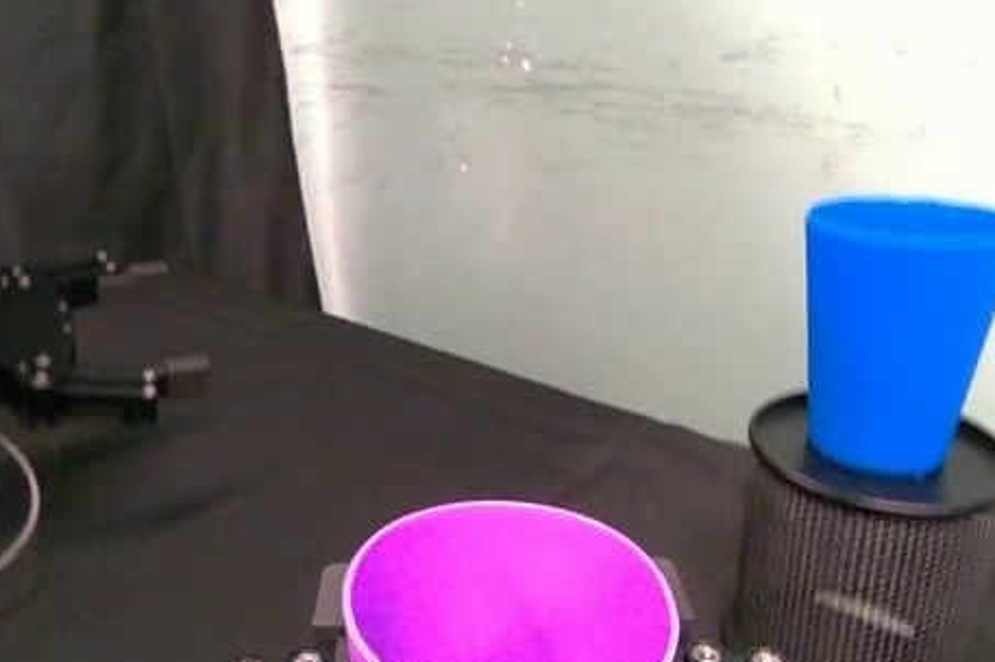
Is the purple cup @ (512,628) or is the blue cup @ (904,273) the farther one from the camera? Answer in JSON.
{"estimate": "blue cup"}
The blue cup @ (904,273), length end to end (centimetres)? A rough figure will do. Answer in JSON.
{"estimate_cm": 10}
